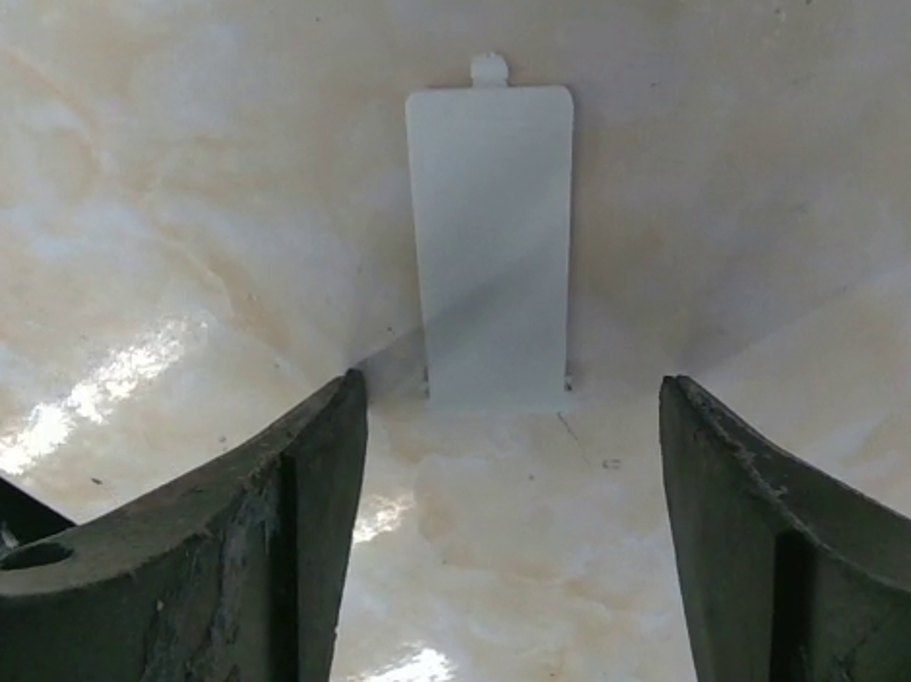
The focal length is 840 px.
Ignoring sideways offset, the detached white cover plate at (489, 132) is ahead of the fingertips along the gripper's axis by 0.6 inches.
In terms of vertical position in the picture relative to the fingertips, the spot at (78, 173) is further up.
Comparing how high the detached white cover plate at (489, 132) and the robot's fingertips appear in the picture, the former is higher.
